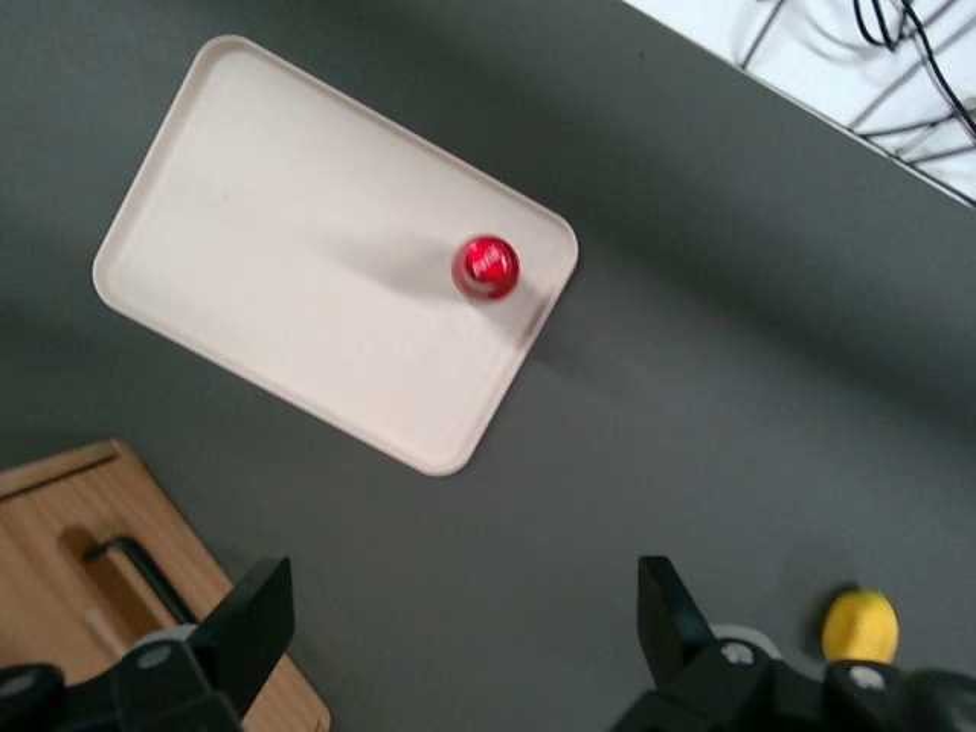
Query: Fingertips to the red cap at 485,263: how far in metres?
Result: 0.31
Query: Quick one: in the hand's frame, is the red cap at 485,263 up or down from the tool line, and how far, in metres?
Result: up: 0.09
